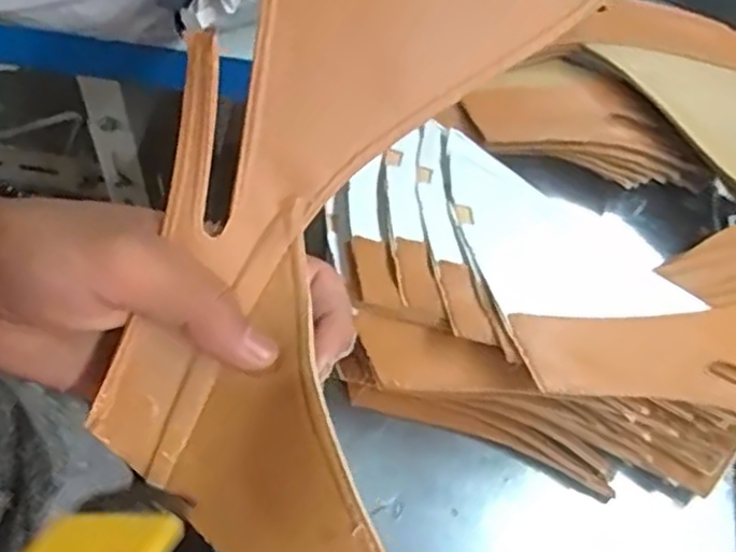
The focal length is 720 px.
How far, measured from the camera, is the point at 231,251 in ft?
0.80

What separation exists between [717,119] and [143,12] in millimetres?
341

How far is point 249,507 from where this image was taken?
0.757 feet

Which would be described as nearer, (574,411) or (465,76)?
(465,76)

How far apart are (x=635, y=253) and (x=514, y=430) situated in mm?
141

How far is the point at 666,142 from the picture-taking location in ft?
1.52

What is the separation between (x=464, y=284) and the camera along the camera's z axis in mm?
348

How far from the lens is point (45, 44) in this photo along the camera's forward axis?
497 mm

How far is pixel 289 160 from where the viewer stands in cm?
24.9

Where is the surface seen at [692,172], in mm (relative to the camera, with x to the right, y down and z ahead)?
(180, -56, 458)

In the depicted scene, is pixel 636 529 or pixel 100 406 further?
pixel 636 529

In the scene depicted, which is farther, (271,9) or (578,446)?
(578,446)

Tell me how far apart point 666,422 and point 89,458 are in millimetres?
312

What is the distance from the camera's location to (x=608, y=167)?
1.493ft

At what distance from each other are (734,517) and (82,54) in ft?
1.62

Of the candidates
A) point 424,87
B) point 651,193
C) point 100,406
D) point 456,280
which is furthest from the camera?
point 651,193

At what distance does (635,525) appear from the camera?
0.38 metres

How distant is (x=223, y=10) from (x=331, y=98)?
20.6 centimetres

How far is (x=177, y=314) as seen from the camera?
0.750 ft

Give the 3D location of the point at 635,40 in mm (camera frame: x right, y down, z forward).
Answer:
(151, -136, 471)

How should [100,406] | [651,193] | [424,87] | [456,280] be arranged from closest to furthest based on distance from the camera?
[100,406]
[424,87]
[456,280]
[651,193]

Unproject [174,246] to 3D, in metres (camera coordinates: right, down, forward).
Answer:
(-0.065, -0.009, 0.235)

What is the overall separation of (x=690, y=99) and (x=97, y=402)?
1.237ft
